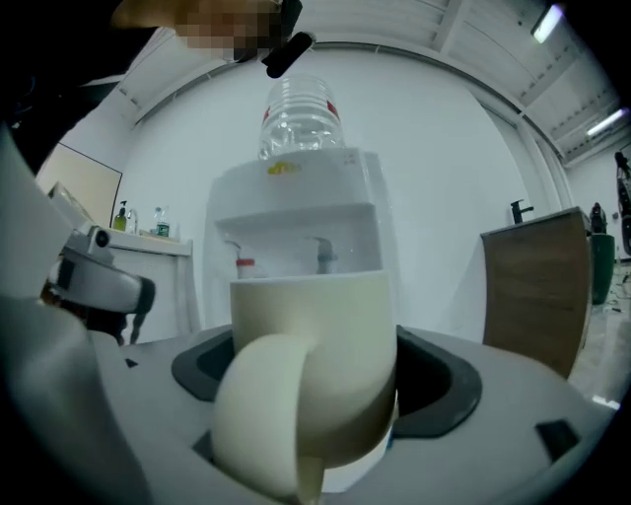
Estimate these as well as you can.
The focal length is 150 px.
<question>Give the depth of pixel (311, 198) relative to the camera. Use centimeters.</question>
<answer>19.7 cm</answer>
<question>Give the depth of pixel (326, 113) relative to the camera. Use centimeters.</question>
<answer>30.2 cm</answer>
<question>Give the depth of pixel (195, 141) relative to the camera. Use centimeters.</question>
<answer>66.2 cm</answer>
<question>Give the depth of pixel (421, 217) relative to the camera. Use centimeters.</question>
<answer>51.1 cm</answer>
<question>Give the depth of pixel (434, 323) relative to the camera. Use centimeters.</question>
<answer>46.1 cm</answer>
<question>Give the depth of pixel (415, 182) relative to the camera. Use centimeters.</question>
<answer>52.6 cm</answer>
